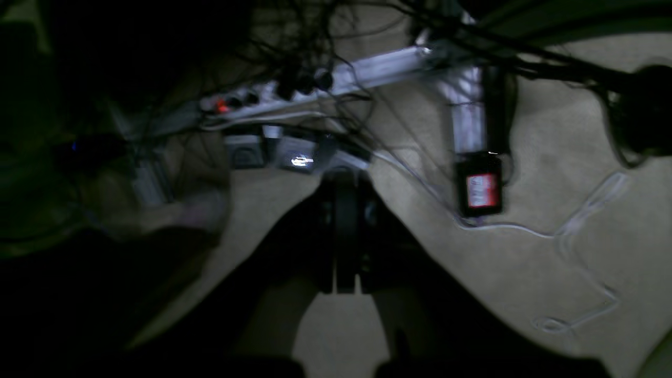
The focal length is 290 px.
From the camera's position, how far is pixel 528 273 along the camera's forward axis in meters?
0.287

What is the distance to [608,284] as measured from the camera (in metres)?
0.282

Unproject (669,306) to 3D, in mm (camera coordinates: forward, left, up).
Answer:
(280, -331, -116)

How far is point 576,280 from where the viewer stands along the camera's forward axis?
284mm

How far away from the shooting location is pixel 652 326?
0.941ft

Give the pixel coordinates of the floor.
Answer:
[552, 173]

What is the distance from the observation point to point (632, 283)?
10.98 inches

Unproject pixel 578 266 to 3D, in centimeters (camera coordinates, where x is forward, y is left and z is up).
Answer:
(28.0, -23.5, -7.4)

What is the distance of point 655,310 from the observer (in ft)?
0.928

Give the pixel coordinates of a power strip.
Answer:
(314, 86)

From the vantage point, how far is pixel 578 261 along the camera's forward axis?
0.279m

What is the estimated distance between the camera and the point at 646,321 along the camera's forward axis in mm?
287
